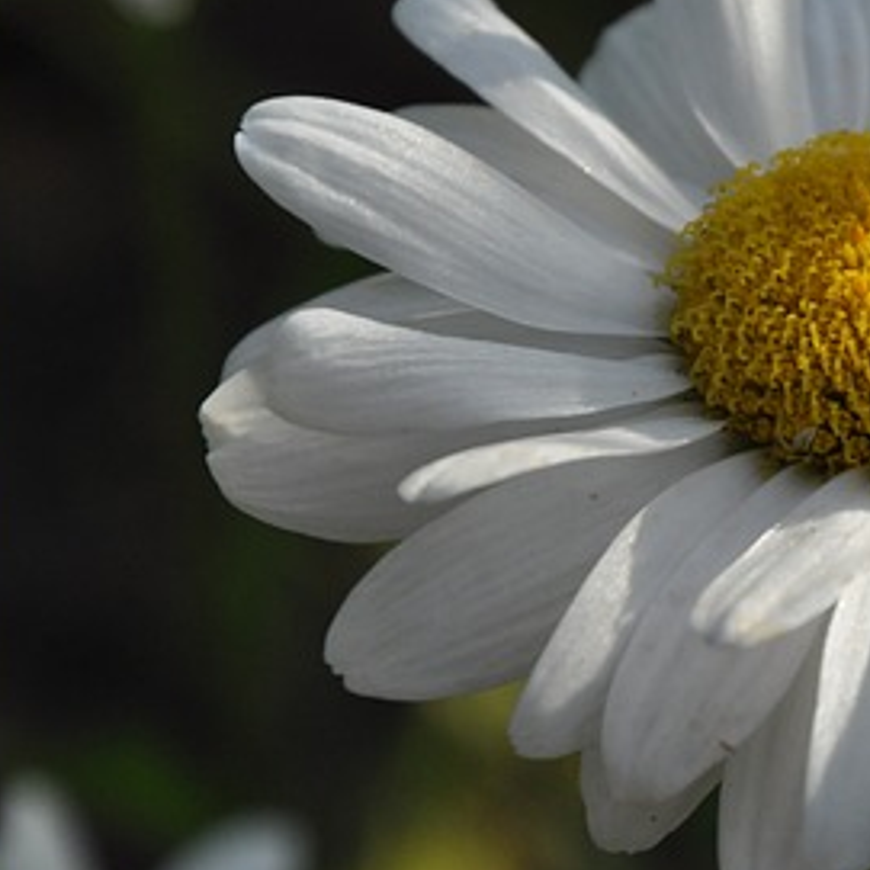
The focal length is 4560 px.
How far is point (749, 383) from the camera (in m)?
0.228
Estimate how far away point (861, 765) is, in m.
0.210
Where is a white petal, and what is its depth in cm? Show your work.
Location: (441, 216)
Endpoints: (242, 123), (659, 325)
Span in the image = √((659 − 242)² + (325 − 123)²) = 463 px
Actual span ≈ 2.3 cm
Depth = focal length × actual span / span in the image = 4560 × 2.3 / 463 = 22.7 cm
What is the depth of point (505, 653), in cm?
22.0
